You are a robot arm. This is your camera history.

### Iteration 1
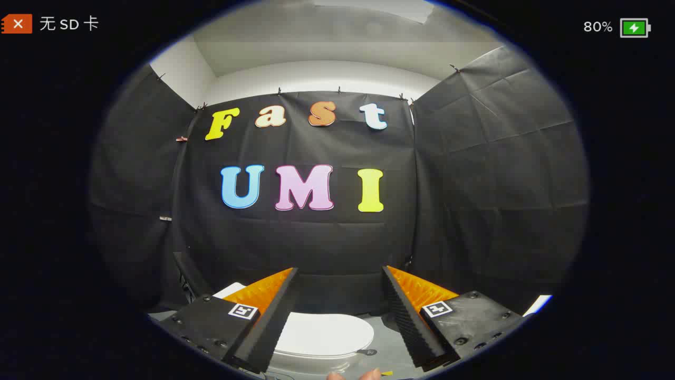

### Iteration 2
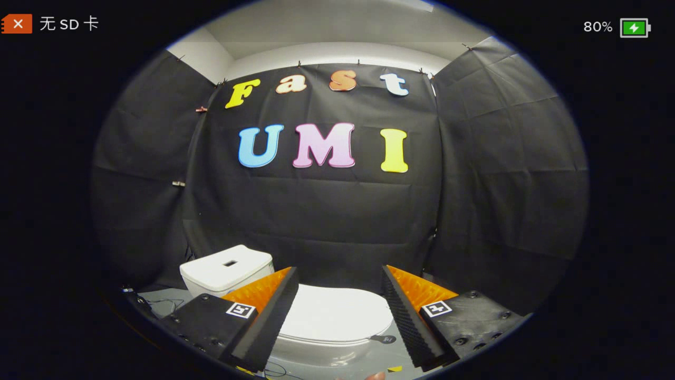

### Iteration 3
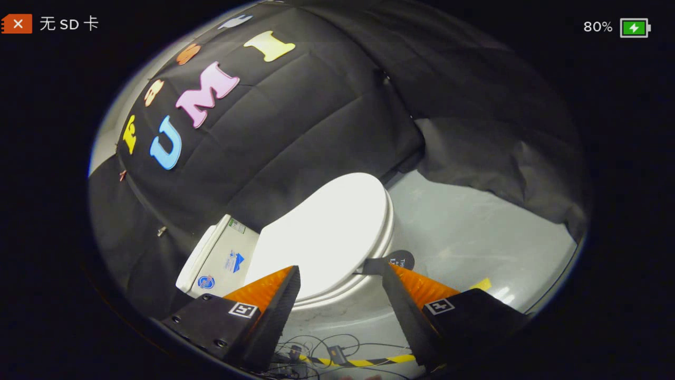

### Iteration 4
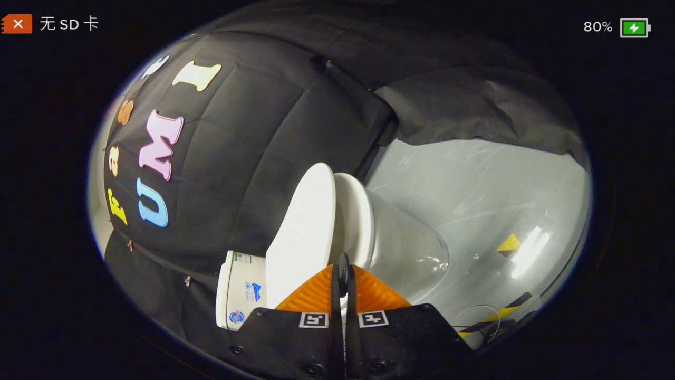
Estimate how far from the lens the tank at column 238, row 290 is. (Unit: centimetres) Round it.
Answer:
around 40 centimeters
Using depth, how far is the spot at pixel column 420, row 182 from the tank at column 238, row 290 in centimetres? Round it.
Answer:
around 102 centimeters
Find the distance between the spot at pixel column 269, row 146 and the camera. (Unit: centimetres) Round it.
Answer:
around 74 centimeters
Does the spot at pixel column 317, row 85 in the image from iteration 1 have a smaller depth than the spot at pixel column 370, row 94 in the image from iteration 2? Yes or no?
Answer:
no
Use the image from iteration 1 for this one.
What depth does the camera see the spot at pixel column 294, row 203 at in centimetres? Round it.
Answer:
around 104 centimeters
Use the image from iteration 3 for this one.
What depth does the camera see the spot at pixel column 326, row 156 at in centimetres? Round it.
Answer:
around 89 centimeters
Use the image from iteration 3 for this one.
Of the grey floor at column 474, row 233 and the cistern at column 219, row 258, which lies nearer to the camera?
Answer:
the cistern
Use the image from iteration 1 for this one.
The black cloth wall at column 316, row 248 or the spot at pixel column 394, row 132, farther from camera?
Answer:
the spot at pixel column 394, row 132
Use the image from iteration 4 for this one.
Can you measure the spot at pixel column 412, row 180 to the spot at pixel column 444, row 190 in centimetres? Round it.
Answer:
around 22 centimeters
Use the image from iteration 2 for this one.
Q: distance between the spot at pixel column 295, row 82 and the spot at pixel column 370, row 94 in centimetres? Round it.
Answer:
around 61 centimeters
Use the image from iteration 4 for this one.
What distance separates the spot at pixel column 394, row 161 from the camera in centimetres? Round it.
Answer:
around 109 centimeters
